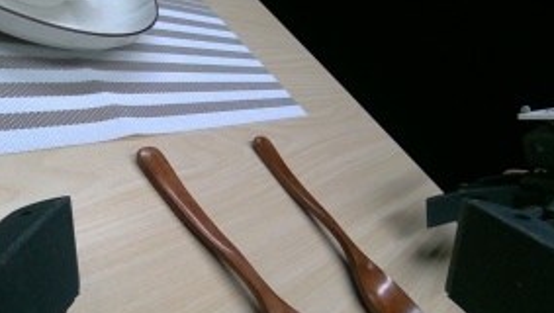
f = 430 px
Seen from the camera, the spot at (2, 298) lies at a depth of 5.6cm.
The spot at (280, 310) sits 20.8cm from the camera.
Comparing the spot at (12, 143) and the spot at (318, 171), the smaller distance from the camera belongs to the spot at (12, 143).
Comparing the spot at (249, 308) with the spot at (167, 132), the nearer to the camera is the spot at (249, 308).
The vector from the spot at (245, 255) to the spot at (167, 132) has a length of 9.6cm.
